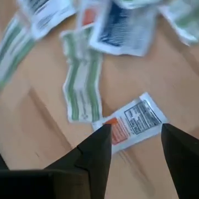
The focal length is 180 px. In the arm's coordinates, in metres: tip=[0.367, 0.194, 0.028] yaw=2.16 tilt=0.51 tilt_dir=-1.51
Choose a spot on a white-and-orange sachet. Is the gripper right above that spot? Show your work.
White-and-orange sachet: pixel (132, 122)
Where the gripper would land: (153, 119)
Offset right in the image ≈ -0.016 m
Offset up in the image ≈ -0.005 m
Image right, in the arm's axes = (cos(yaw), sin(yaw)) = (cos(2.16), sin(2.16)) = (-0.556, 0.831)
Image up, in the arm's axes = (-sin(yaw), cos(yaw)) = (-0.831, -0.556)
Move = offset right × image right + offset up × image up = -0.016 × (-0.556, 0.831) + (-0.005) × (-0.831, -0.556) = (0.013, -0.011) m
Goal = tip + move = (0.367, 0.194) + (0.013, -0.011) = (0.380, 0.183) m
Distance to move = √(0.013² + (-0.011)²) = 0.017 m
Lined up (within 0.02 m)? 0.017 < 0.02, so yes
